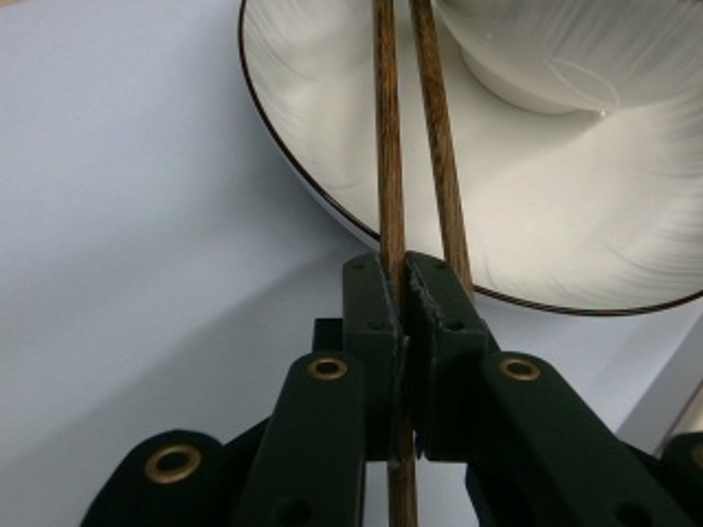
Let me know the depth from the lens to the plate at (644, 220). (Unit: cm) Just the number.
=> 16.2
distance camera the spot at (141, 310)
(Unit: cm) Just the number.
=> 12.8
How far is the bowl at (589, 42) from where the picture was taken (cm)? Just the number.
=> 12.3
